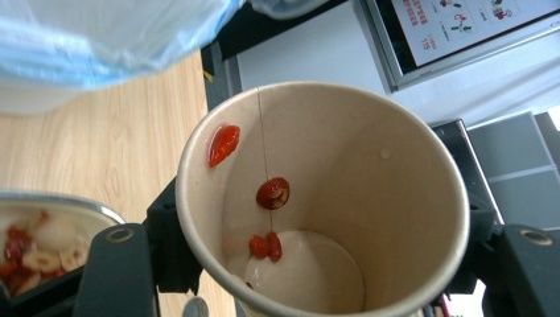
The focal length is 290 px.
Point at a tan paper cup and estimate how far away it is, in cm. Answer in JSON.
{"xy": [370, 223], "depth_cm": 10.9}
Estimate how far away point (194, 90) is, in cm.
52.5
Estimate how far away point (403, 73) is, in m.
1.351
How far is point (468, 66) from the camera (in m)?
1.244
